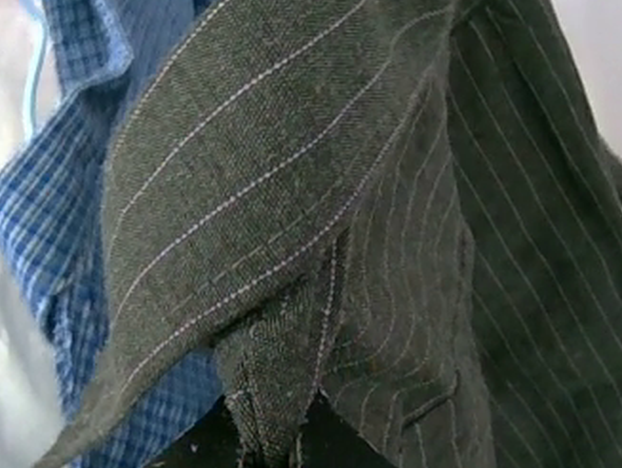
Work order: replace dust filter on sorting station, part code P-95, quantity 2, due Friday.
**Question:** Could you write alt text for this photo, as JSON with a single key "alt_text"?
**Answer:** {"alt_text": "Close-up of dark grey-green pinstriped fabric bunched near the bottom edge, with blue checked fabric to the left."}

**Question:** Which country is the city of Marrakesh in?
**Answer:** Marrakesh is in Morocco.

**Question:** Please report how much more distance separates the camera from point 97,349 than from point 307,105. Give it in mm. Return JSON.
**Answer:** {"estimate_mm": 178}

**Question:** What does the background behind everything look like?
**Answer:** It is a pale, whitish surface that looks blurry.

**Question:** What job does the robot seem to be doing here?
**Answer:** Handling fabric or clothing

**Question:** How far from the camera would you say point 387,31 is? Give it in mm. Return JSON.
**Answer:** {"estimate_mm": 117}

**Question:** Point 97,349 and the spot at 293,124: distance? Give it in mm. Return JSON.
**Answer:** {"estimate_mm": 205}

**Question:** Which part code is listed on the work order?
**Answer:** The part code listed is P-95.

